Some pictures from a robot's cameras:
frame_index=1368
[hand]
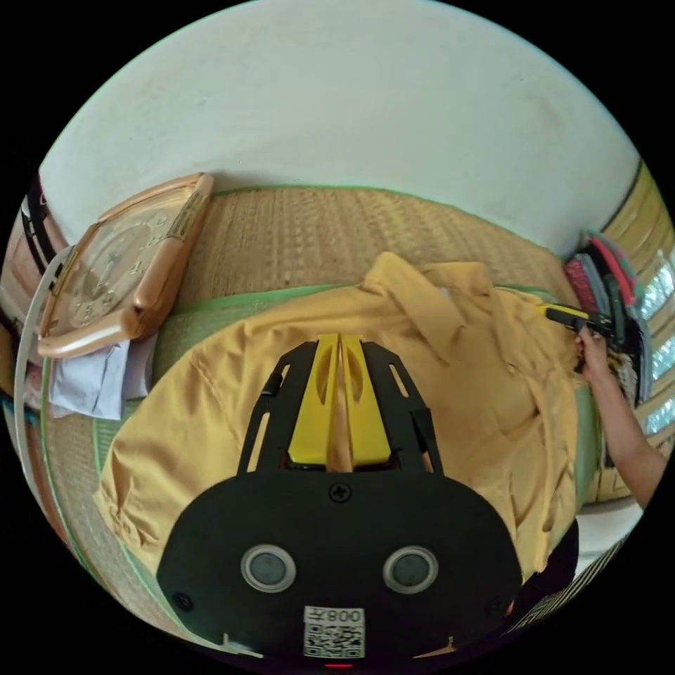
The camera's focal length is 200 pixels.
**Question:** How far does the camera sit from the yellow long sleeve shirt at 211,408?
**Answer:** 6.6 inches

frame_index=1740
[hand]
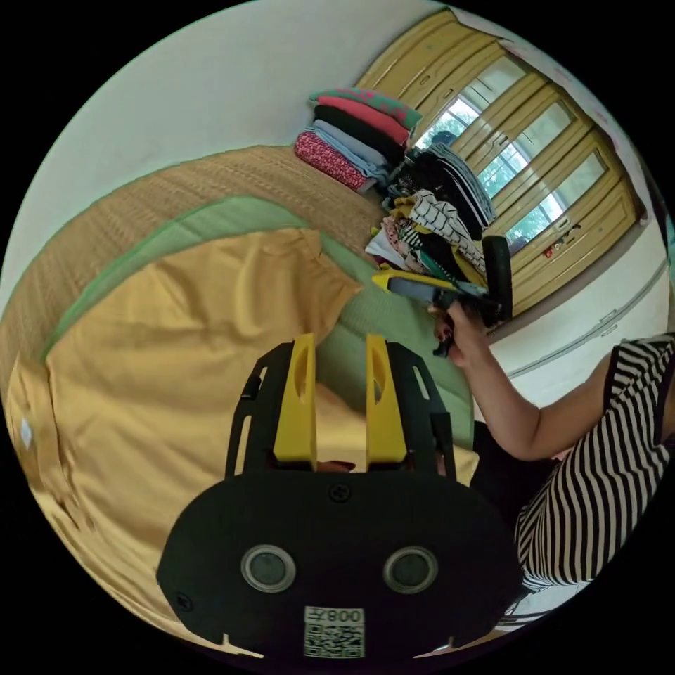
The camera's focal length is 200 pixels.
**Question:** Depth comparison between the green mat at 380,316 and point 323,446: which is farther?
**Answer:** the green mat at 380,316

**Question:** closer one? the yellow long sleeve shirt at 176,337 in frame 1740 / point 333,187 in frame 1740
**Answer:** the yellow long sleeve shirt at 176,337 in frame 1740

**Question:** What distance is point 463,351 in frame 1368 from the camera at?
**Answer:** 8.8 inches

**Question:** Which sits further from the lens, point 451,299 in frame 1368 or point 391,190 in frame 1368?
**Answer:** point 391,190 in frame 1368

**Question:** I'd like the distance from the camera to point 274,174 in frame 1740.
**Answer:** 15.3 inches

